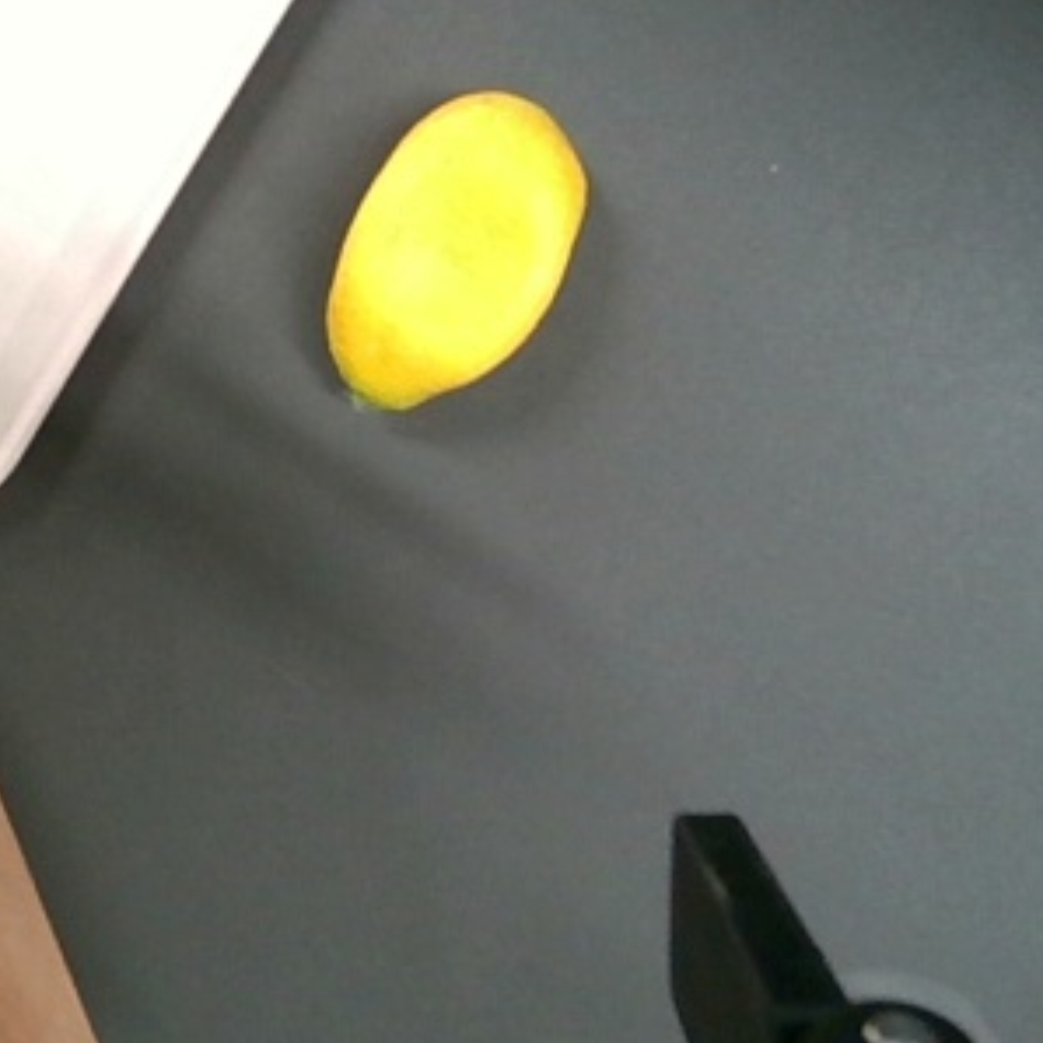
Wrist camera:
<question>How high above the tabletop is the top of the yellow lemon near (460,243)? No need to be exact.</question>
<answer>~4 centimeters</answer>
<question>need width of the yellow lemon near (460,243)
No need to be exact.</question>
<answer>~5 centimeters</answer>
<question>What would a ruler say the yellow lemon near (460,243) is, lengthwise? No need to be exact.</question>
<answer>~9 centimeters</answer>
